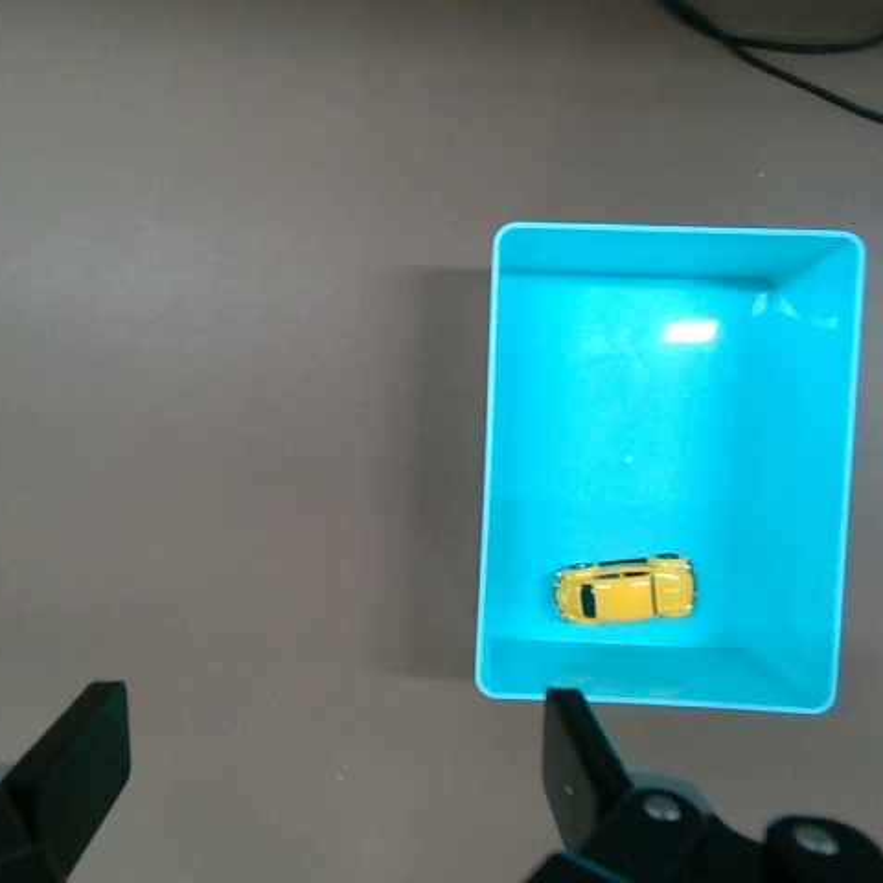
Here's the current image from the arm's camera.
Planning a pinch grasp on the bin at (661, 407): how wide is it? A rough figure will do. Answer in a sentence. The bin at (661, 407) has a width of 25 centimeters.
